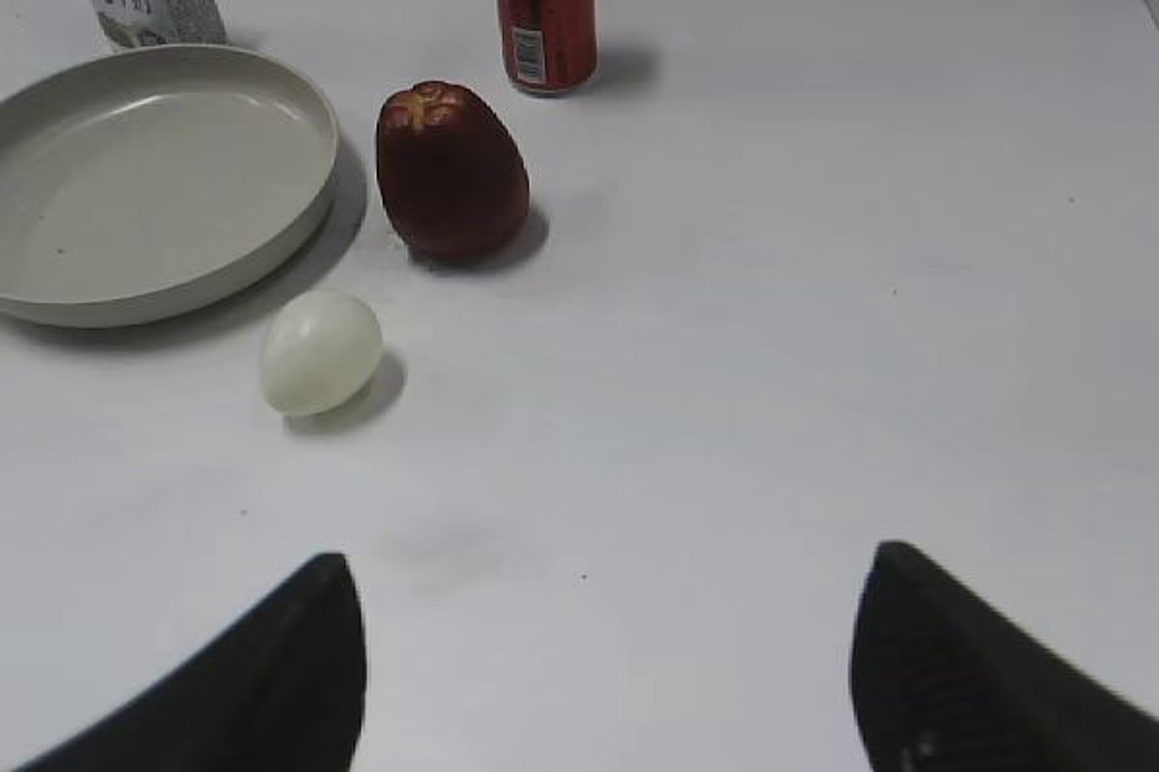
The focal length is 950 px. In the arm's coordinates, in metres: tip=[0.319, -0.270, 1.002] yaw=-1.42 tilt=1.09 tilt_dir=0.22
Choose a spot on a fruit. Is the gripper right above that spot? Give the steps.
Fruit: at (449, 172)
Going straight down, the gripper lands: below the picture
Gap right in the picture ≈ -0.080 m
Gap up in the picture ≈ 0.272 m
Picture right, in the arm's axes = (cos(yaw), sin(yaw)) = (cos(-1.42), sin(-1.42)) = (0.150, -0.989)
Picture up, in the arm's axes = (-sin(yaw), cos(yaw)) = (0.989, 0.150)
Move = gap right × picture right + gap up × picture up = -0.080 × (0.150, -0.989) + 0.272 × (0.989, 0.150) = (0.257, 0.120) m
Goal = tip + move = (0.319, -0.270) + (0.257, 0.120) = (0.576, -0.150) m
Distance to move = √(0.257² + 0.120²) = 0.284 m
Lined up (within 0.02 m)? 0.284 ≥ 0.02, so no
